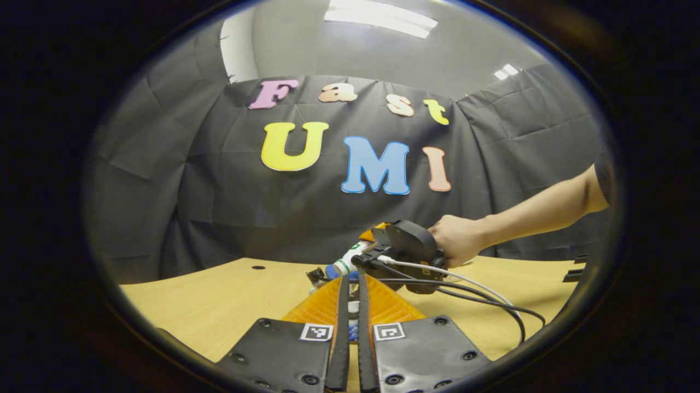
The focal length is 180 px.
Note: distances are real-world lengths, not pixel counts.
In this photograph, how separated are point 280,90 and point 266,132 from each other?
42.0 centimetres

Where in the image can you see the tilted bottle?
[347,261]

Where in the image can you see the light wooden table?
(218, 297)

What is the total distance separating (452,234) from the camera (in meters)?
0.226

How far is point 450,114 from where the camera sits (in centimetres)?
106.6

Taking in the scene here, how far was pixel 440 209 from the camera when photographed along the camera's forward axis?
2.968ft

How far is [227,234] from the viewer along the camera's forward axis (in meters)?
0.699

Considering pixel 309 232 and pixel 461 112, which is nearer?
pixel 309 232

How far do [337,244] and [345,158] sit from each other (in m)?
0.480

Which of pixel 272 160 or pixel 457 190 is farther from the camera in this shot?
pixel 457 190

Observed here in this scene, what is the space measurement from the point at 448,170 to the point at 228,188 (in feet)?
4.020

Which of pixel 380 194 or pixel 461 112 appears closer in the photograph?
pixel 380 194

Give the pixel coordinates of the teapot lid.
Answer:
[354,309]

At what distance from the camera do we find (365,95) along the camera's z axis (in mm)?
974

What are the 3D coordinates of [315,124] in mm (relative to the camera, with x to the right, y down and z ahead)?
(-210, -467, 861)

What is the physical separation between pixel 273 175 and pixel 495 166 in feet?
4.162

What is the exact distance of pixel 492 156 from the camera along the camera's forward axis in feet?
2.735

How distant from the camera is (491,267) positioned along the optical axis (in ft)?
1.644

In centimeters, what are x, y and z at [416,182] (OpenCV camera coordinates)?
(33.7, -11.0, 90.9)

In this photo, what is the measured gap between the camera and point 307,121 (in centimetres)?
86.5
